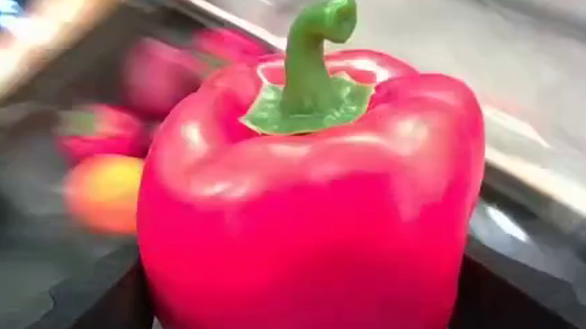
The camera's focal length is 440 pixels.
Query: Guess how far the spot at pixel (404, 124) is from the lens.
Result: 0.083m.
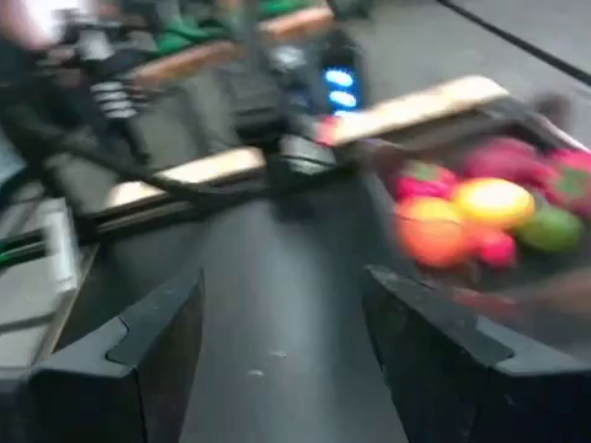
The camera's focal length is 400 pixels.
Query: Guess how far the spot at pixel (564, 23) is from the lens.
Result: 2.695m.
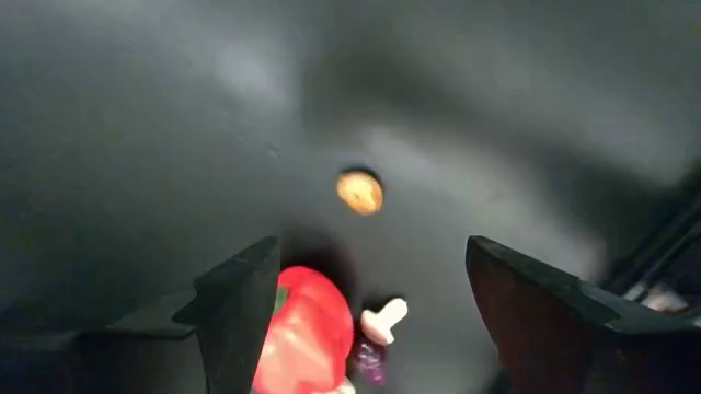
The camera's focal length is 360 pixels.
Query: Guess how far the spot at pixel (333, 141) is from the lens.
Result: 0.239m.
